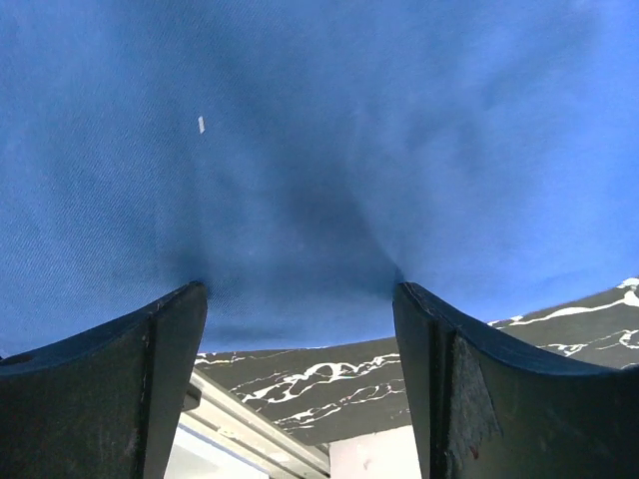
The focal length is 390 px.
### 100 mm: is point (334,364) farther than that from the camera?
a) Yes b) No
a

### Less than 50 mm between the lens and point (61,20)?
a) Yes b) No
b

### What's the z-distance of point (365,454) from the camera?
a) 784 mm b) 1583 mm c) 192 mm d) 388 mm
d

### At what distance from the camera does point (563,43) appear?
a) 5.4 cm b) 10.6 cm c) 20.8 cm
b

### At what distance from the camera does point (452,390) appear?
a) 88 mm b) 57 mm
a

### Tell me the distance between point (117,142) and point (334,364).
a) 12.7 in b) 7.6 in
b

